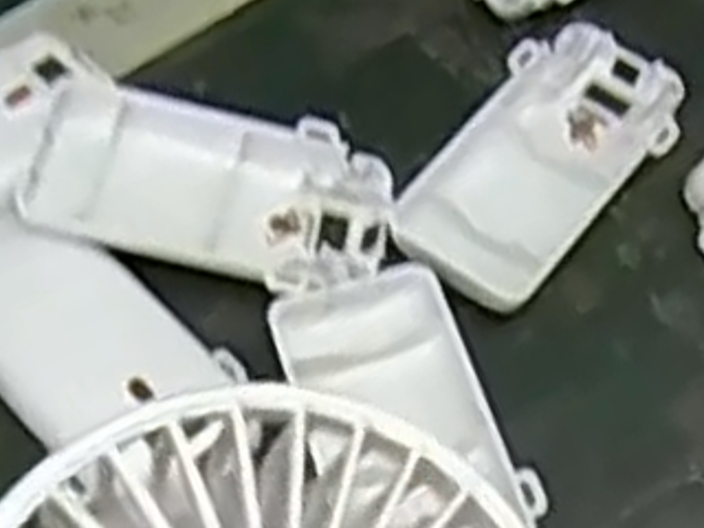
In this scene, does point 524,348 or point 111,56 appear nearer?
point 524,348

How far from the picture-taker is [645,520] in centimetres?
40.0

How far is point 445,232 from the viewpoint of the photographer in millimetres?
434

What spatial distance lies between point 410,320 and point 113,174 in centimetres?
9.0

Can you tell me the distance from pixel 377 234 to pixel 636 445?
0.091m

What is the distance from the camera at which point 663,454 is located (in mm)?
409

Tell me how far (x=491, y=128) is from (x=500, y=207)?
28 mm

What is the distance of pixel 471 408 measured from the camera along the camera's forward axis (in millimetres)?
400

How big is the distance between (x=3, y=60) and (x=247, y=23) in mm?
73

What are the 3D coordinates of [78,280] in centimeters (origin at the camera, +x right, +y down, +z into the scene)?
(-7.1, 0.4, 42.4)

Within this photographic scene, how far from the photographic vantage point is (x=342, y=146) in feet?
1.461

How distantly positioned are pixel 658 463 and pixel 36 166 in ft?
0.592

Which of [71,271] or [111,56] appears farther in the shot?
[111,56]

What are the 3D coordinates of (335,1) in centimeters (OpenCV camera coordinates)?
(-0.5, -8.0, 48.7)

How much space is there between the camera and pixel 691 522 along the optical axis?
400mm

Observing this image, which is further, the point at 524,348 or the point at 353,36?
the point at 353,36

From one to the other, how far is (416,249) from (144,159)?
3.06 inches

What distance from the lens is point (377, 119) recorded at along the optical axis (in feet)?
1.525

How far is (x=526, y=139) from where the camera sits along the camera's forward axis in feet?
1.508

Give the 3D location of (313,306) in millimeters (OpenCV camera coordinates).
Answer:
(-10, 11, 419)

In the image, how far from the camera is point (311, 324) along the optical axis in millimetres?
415
